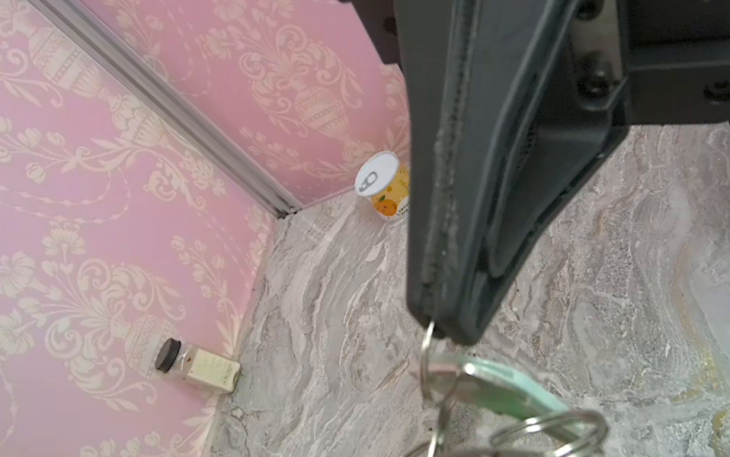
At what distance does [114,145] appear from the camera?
78.2cm

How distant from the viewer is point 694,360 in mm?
403

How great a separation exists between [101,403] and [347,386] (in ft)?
1.02

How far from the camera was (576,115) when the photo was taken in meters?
0.12

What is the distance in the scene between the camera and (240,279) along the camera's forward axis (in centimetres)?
90.1

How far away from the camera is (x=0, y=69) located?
0.69 meters

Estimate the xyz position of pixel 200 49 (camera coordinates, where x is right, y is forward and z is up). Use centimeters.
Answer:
(-23.8, 78.6, 24.6)

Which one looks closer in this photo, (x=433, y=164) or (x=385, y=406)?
(x=433, y=164)

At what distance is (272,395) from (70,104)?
1.513 feet

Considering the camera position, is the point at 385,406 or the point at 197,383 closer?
the point at 385,406

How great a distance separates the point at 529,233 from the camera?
111 mm

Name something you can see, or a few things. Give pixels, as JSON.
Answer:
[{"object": "keys", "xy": [499, 391]}]

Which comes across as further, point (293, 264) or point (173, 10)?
point (293, 264)

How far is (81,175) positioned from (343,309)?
0.39 meters

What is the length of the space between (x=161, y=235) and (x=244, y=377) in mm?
234

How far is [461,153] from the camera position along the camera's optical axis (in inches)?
3.60

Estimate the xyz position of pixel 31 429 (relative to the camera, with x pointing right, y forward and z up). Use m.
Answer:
(-0.369, 0.617, -0.211)

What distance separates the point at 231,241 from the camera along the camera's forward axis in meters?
0.91
